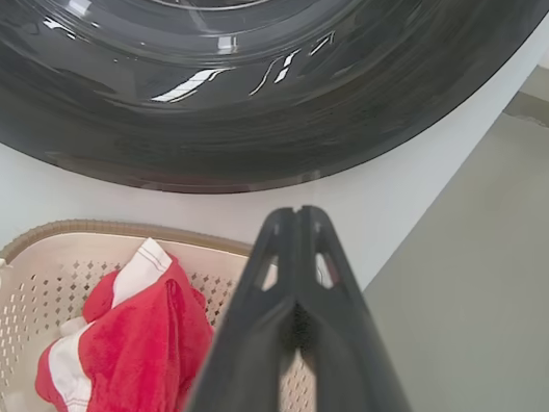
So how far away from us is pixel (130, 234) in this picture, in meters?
About 0.489 m
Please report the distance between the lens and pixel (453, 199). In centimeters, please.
About 101.5 cm
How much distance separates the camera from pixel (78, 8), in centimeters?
About 37.8 cm
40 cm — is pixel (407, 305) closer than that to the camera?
No
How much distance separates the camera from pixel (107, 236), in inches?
About 18.8 in
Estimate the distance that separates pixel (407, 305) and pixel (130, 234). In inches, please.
About 17.9 in
